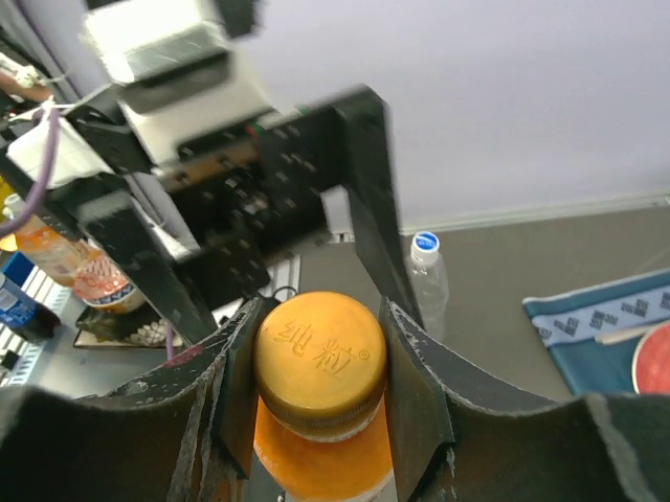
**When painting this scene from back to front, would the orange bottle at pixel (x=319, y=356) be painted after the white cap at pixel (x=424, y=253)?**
Yes.

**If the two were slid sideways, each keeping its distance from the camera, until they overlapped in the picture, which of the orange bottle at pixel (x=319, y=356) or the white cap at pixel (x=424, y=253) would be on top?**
The orange bottle.

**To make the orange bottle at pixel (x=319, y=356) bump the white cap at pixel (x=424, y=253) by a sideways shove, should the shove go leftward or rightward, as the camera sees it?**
Rightward.

